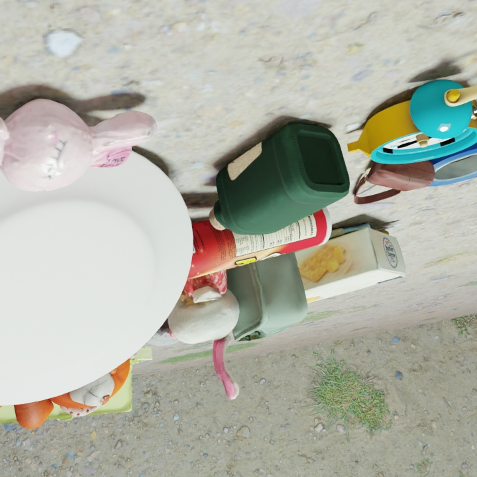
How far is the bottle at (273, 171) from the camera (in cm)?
50.0
